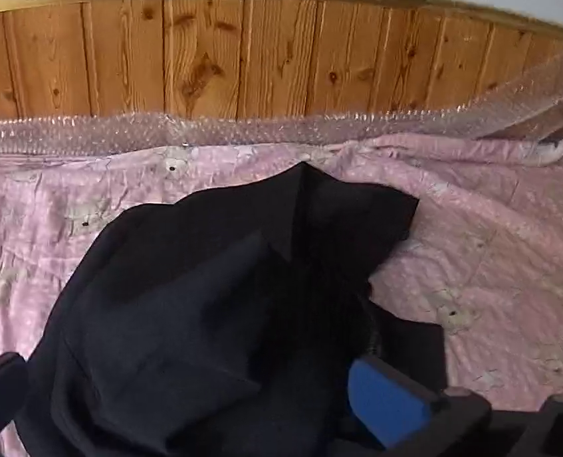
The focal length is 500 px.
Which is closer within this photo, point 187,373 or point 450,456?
point 450,456

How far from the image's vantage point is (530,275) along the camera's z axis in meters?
0.53

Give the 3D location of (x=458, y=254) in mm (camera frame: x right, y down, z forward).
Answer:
(200, 28, 537)

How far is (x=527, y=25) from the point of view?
25.26 inches

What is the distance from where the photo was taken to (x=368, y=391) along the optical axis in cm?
12.7

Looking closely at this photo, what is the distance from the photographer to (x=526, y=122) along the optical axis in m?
0.71

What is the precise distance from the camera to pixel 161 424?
0.27 meters

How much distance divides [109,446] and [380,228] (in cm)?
35.2

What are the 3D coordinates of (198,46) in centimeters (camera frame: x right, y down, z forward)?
(-9.0, -21.0, 54.3)

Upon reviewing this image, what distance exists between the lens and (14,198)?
0.50 m

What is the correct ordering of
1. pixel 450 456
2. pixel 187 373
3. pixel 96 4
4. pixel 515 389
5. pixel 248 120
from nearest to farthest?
pixel 450 456, pixel 187 373, pixel 515 389, pixel 96 4, pixel 248 120

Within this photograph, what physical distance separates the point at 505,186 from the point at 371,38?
28.0cm

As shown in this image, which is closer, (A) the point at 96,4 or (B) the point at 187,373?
(B) the point at 187,373

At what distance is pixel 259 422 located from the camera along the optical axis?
0.28 meters

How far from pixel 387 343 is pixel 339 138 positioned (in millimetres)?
324

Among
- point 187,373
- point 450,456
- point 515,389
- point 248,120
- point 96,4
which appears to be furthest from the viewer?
point 248,120

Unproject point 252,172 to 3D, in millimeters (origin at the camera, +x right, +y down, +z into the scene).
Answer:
(-34, -67, 597)

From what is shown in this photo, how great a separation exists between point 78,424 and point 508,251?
1.627ft

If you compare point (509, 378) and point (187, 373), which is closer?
point (187, 373)

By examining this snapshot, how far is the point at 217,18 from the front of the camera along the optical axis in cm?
52.9

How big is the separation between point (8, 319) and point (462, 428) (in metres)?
0.41

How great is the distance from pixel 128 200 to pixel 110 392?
29.7 centimetres

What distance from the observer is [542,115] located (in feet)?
2.32
